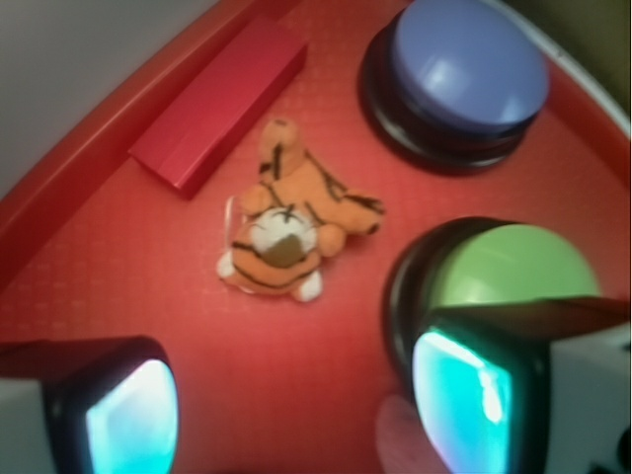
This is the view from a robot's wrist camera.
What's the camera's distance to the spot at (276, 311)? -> 5.4 inches
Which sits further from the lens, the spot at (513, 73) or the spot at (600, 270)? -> The spot at (600, 270)
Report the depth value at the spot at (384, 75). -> 5.6 inches
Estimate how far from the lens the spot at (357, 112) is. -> 6.3 inches
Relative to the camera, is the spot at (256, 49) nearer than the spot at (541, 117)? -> Yes
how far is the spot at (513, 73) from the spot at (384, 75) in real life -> 2.2 inches
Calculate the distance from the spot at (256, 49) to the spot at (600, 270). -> 8.0 inches
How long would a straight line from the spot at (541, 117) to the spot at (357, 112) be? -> 4.2 inches
